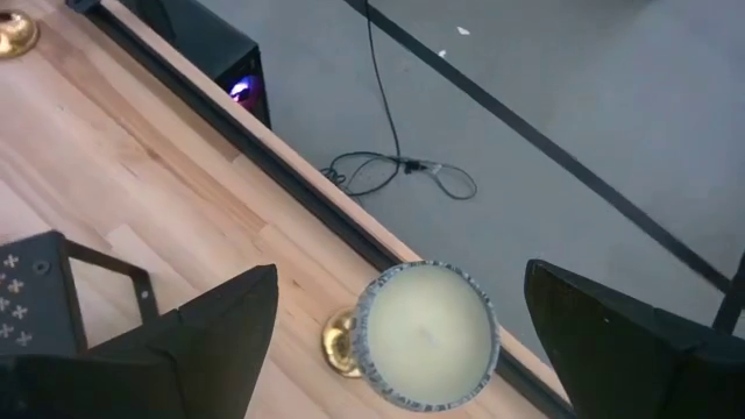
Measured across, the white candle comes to 5.5 cm.
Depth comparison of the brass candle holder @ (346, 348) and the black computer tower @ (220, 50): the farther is the black computer tower.
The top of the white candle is 22.8 cm above the table.
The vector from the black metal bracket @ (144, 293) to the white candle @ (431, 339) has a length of 31.0 cm.
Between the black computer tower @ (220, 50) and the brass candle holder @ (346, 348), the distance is 79.7 cm.
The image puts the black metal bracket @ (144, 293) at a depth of 35.3 cm.
